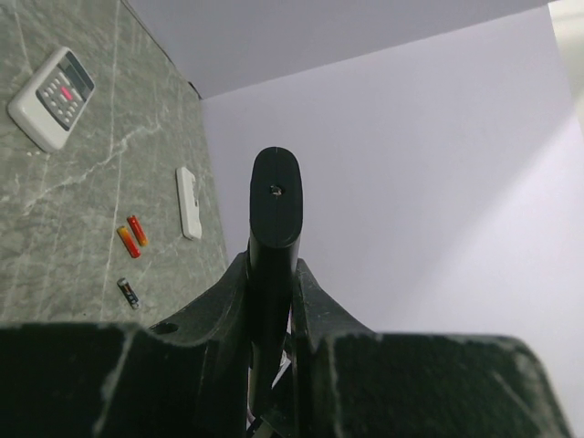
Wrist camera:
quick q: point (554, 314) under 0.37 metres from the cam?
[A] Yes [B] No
[B] No
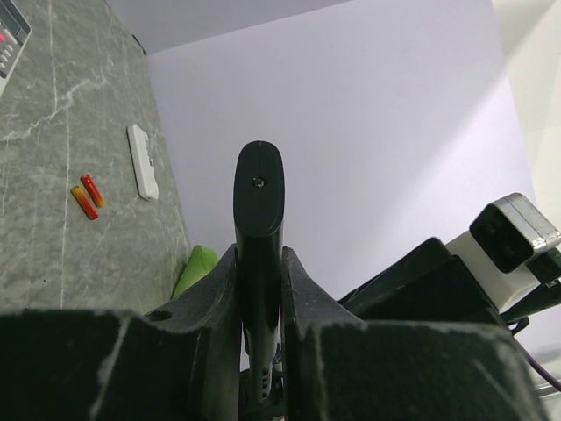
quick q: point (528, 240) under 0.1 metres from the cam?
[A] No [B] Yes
[A] No
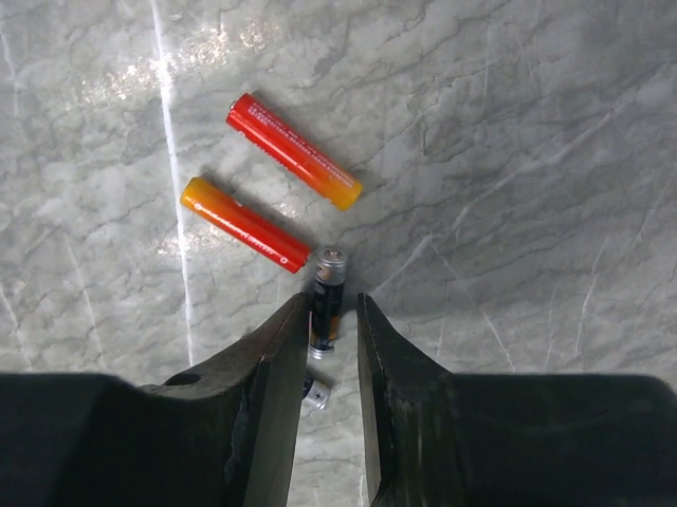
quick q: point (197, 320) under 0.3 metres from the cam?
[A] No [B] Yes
[B] Yes
